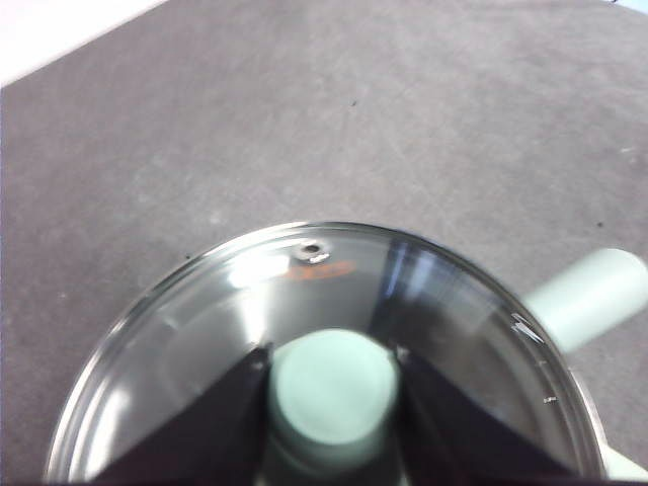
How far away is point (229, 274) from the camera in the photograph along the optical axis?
6.50 inches

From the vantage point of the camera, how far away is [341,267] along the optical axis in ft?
0.556

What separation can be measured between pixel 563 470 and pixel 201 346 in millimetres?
115

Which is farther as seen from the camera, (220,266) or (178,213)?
(178,213)

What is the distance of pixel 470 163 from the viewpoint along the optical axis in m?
0.410

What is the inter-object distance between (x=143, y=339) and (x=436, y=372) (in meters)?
0.099

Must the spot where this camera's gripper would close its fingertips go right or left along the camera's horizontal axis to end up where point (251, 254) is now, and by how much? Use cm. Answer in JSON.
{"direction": "left", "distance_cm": 3.0}

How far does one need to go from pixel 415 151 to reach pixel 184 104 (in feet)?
0.734

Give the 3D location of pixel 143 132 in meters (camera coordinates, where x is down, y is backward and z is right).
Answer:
(-0.101, -0.418, -0.170)

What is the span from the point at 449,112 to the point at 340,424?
0.408 meters

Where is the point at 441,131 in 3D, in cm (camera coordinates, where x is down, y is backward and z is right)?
(-10.6, -43.5, 10.4)

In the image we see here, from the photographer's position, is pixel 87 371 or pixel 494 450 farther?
pixel 87 371

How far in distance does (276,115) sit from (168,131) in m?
0.100

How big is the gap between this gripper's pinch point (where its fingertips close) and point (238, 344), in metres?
0.045

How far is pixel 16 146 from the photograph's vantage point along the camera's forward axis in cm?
40.3

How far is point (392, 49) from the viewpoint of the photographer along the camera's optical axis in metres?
0.511

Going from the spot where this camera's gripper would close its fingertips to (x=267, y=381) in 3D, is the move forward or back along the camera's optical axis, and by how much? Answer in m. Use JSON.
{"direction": "back", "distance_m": 0.018}

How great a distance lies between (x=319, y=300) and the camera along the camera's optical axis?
0.163 meters

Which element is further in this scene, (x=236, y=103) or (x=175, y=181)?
(x=236, y=103)

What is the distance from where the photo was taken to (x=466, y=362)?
155 mm

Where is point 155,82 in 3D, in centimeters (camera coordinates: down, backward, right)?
(-16.1, -46.1, -17.6)

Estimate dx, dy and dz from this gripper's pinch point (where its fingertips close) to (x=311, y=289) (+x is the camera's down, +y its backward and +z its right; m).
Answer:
(-0.013, -0.042, -0.008)

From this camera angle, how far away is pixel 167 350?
0.496 ft

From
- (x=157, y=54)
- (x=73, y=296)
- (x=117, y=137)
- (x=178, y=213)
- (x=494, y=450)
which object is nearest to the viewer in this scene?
(x=494, y=450)

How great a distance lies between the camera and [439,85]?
47.5 centimetres

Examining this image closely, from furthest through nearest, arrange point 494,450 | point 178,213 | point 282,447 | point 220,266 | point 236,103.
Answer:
point 236,103, point 178,213, point 220,266, point 282,447, point 494,450

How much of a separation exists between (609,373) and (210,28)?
506 mm
